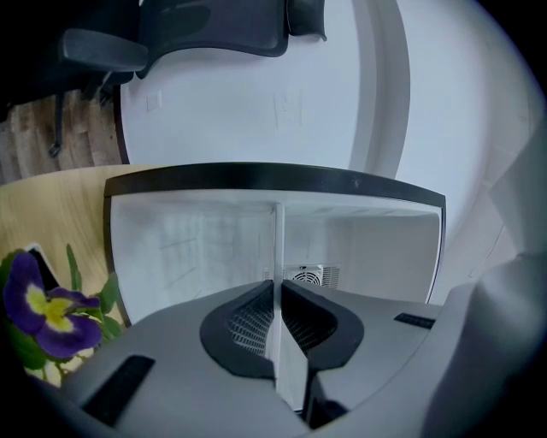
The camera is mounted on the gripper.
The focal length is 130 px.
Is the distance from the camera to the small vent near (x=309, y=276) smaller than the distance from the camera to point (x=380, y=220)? No
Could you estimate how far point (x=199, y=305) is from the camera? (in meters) 0.064
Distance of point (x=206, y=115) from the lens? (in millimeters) 403
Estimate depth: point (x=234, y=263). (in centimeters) 26.2
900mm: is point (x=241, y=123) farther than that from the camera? No
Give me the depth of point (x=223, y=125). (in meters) 0.433
